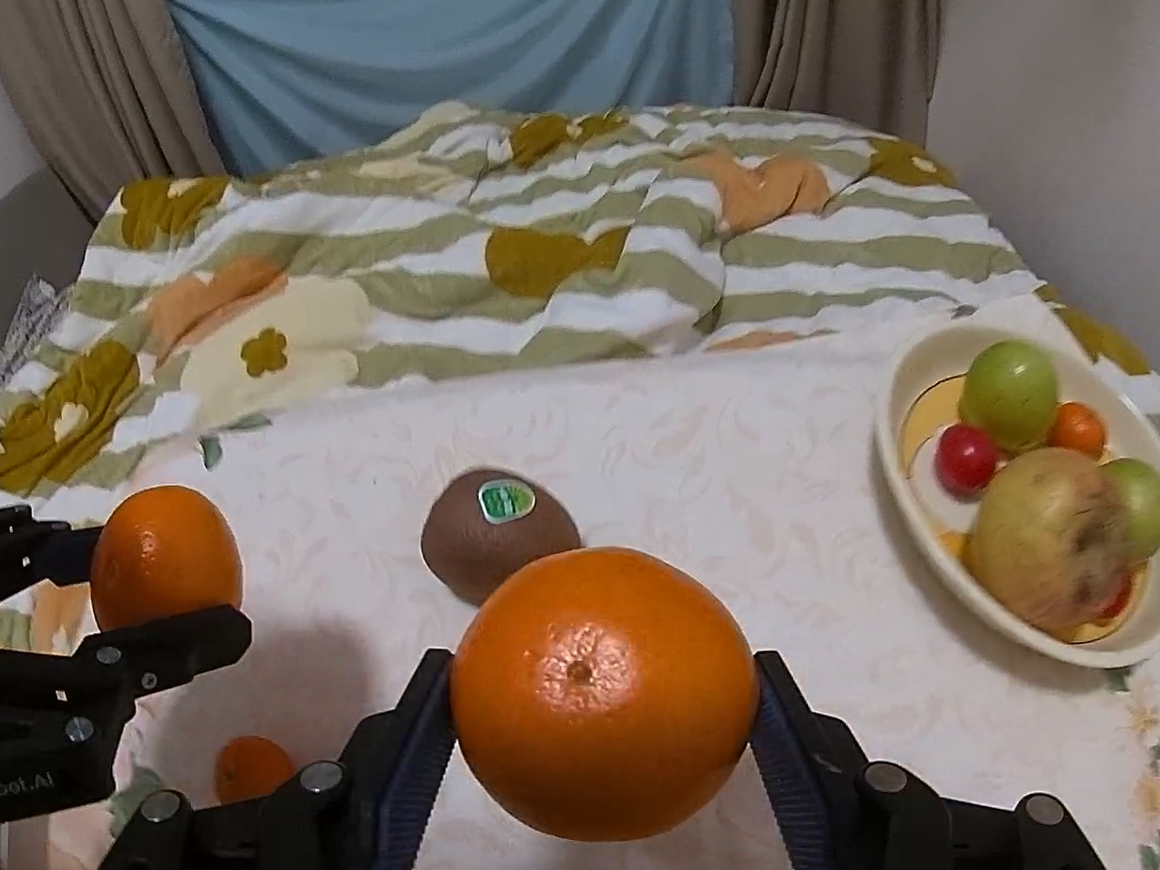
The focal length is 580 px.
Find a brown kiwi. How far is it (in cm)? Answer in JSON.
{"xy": [500, 544], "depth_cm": 21.1}
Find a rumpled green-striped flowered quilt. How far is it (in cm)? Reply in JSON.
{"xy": [504, 271], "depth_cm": 62.3}
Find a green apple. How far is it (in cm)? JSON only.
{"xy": [1009, 395], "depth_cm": 21.8}
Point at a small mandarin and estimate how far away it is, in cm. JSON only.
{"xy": [250, 767], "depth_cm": 17.7}
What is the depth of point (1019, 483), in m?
0.170
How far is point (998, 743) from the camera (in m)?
0.180
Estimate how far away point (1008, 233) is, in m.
0.794
